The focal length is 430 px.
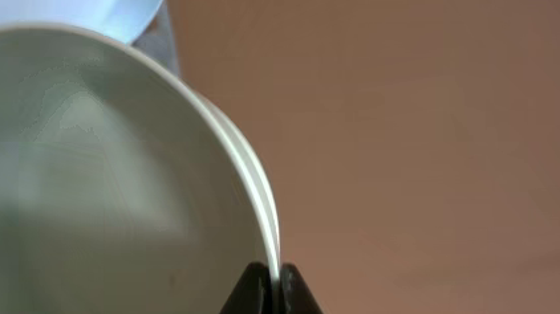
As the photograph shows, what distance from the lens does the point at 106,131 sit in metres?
0.137

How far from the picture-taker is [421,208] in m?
0.512

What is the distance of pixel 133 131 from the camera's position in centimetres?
13.5

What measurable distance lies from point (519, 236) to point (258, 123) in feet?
1.071

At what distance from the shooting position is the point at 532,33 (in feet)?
1.440

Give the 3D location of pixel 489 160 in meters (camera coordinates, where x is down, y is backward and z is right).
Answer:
(0.004, -0.484, 0.232)

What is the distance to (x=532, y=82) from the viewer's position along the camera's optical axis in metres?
0.452

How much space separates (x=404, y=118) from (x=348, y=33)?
0.374 feet

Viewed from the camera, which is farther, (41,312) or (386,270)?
(386,270)

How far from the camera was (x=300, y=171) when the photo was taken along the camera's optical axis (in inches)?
20.64

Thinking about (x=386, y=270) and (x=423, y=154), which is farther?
(x=386, y=270)

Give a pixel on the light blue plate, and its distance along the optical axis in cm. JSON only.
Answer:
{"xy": [49, 206], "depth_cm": 14.7}

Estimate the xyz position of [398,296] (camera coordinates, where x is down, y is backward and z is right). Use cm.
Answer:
(17.1, -54.9, 14.7)

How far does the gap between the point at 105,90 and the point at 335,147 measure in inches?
15.65

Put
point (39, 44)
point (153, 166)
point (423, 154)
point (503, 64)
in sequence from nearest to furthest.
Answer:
point (39, 44)
point (153, 166)
point (503, 64)
point (423, 154)

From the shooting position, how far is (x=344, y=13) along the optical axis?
0.466 m

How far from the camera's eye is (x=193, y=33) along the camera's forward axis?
19.52 inches

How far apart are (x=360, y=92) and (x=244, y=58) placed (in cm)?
13.9
